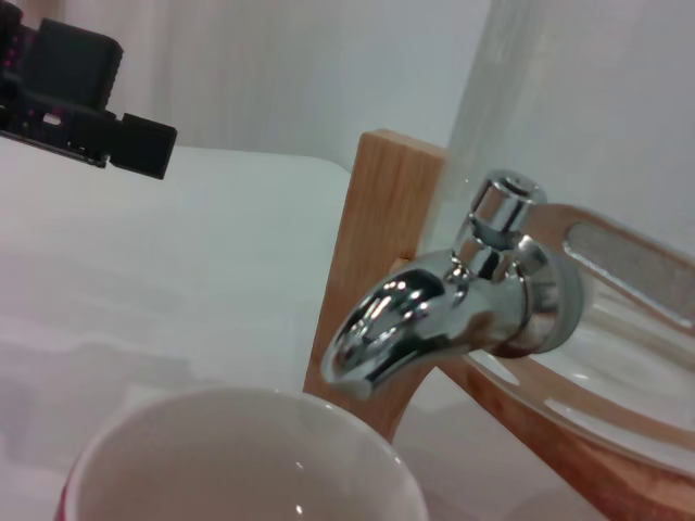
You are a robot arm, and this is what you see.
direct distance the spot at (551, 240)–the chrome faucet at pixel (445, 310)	0.029 metres.
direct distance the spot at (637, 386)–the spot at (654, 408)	0.009 metres.
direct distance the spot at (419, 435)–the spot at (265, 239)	0.216 metres.
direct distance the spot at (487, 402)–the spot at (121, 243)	0.305 metres.
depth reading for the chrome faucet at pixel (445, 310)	0.150 metres.
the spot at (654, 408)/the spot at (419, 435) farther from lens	The spot at (419, 435).
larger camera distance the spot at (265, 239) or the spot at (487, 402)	The spot at (265, 239).
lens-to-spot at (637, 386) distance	0.192 metres.
